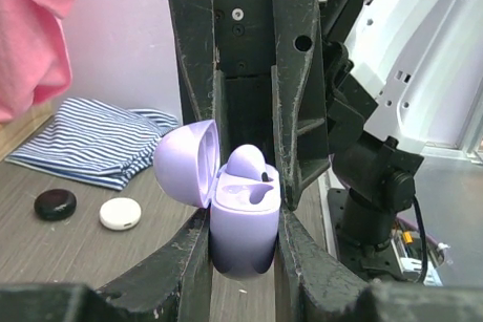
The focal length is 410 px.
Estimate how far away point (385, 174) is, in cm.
42.3
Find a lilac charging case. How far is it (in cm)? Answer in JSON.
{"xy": [244, 202], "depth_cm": 11.5}
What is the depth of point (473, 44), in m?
0.392
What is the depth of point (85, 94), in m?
0.791
